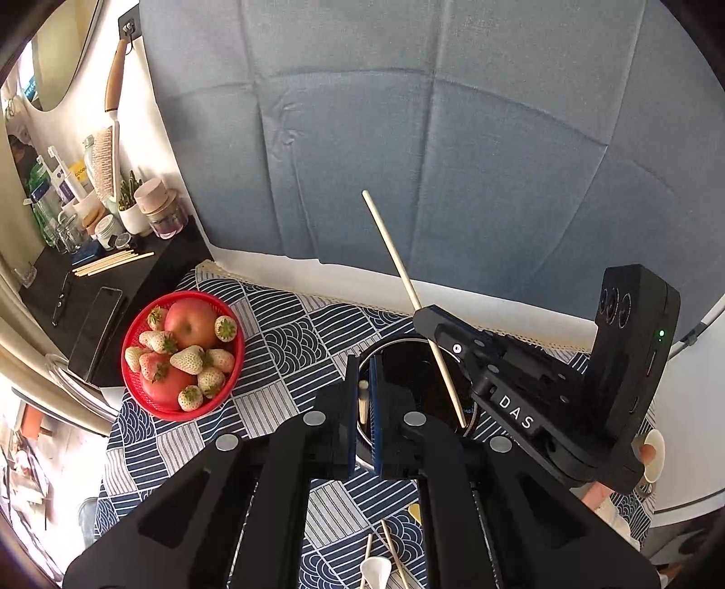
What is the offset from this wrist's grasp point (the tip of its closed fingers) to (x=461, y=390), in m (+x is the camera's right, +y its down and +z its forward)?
(0.082, 0.044, 0.079)

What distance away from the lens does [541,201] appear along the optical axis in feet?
0.885

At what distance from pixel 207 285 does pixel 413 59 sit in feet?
1.452

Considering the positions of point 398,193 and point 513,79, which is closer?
point 513,79

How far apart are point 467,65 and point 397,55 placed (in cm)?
6.6

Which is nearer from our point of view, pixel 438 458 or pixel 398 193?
pixel 438 458

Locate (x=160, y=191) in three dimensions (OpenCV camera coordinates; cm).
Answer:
(-33.4, -17.2, 35.2)

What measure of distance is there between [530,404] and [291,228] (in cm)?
39.2

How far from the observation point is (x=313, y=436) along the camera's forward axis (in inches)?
2.85

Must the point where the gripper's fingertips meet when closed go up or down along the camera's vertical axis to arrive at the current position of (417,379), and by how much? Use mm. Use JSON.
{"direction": "down", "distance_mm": 38}

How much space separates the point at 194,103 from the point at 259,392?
402 mm

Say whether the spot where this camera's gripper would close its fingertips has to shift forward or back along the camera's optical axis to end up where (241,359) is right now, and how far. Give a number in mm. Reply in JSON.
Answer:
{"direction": "forward", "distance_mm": 175}

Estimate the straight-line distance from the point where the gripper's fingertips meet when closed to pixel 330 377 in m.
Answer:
0.244

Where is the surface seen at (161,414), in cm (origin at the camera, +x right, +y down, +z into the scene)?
(-22.9, 13.7, 23.8)

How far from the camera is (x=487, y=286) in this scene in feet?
1.366

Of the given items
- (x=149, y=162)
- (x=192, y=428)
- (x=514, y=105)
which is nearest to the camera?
(x=514, y=105)

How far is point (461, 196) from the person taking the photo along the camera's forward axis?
301 millimetres

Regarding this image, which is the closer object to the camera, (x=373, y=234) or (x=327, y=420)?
(x=327, y=420)

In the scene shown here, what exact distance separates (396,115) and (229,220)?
0.325 m

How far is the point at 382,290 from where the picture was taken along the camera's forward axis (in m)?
0.450

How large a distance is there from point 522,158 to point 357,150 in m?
0.184

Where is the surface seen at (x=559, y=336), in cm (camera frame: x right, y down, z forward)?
(35.8, 7.5, 41.1)

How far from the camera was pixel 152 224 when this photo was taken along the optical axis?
0.374 m

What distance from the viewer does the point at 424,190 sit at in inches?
12.09

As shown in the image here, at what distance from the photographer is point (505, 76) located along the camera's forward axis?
175mm

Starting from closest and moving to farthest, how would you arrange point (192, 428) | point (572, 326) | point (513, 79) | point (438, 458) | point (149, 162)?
point (438, 458), point (513, 79), point (192, 428), point (149, 162), point (572, 326)

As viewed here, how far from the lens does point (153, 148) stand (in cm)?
32.0
